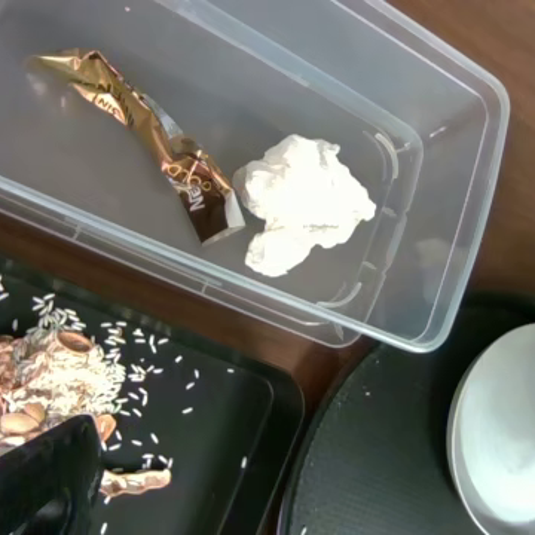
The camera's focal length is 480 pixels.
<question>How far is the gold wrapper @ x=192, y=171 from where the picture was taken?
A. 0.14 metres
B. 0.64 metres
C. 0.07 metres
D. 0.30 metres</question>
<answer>D</answer>
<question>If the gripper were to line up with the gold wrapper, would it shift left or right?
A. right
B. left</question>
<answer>B</answer>
